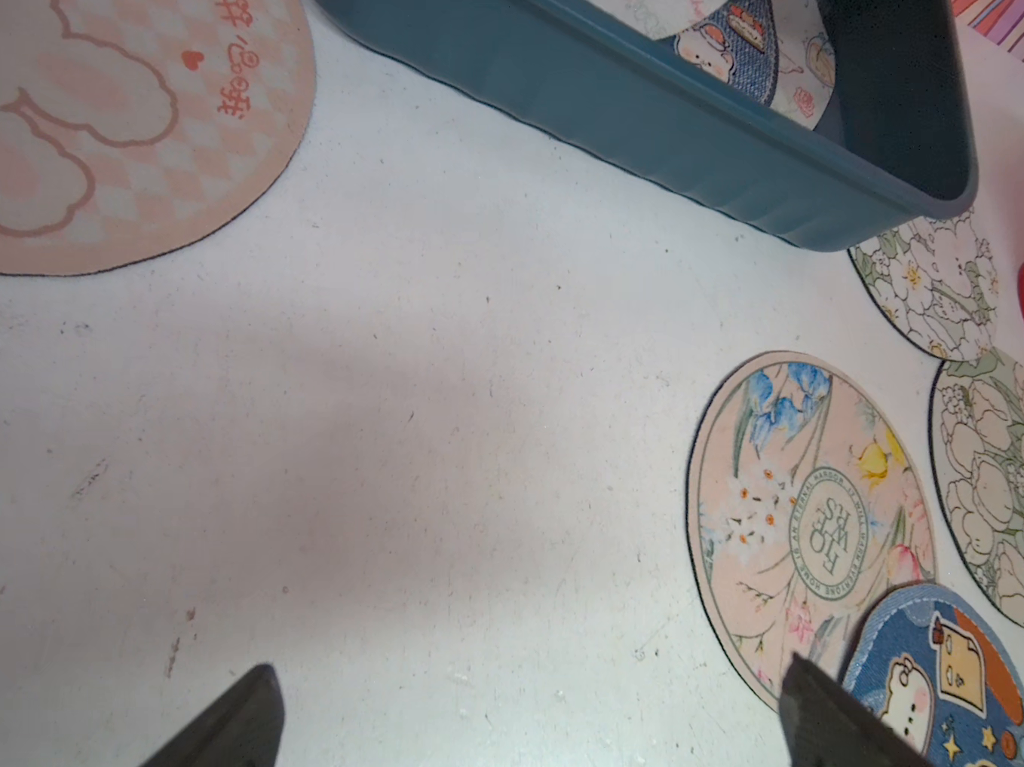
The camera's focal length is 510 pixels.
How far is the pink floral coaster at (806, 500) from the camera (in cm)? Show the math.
True size ≈ 13.4 cm
Opposite edges: (725, 382), (855, 627)
Size in the image = sqrt((855 - 725)^2 + (627 - 382)^2) = 277 px
Depth = focal length * true size / size in the image = 510 * 13.4 / 277 = 24.7 cm
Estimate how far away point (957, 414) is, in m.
0.33
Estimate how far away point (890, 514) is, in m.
0.29
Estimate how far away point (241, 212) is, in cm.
18.1
